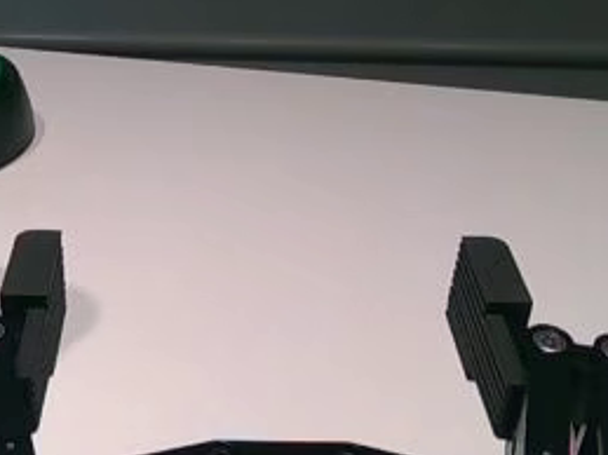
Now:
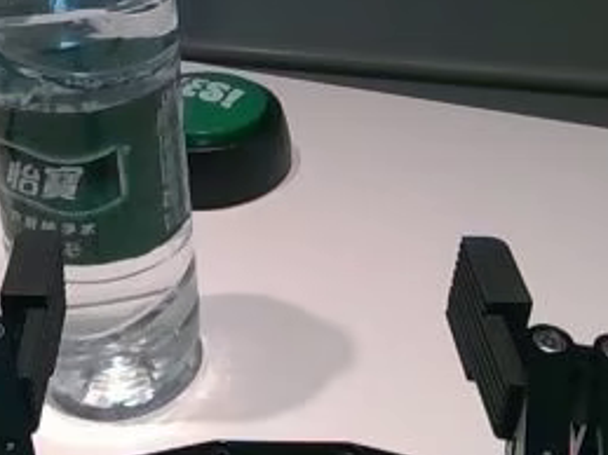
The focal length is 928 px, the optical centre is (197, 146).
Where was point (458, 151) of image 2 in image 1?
[205, 109]
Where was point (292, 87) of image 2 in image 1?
[34, 56]
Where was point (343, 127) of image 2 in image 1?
[94, 93]
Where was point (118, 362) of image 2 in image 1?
out of view
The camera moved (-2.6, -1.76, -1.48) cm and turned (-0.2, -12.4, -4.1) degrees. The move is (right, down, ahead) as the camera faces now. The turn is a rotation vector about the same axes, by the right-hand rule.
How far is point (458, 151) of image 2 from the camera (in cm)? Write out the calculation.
In image 1: (205, 109)
Lens distortion: small
Corrected for the turn = (205, 109) rotated by (0.2, 12.4, 4.1) degrees = (412, 113)
Parallax in x = 412 - 458 = -46 px
Pixels from centre = 412 - 197 = 215 px
Depth = (focal length * move right - pixels from centre * move ahead) / parallax = (928 * (-2.6) - 215 * (-1.48)) / (-46) = (-2412.8 - (-318.2)) / (-46) = -2094.6 / (-46) = 45.5 cm
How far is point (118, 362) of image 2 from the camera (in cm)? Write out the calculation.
In image 1: out of view, so can't triangulate
Estimated depth ~ 29.3 cm
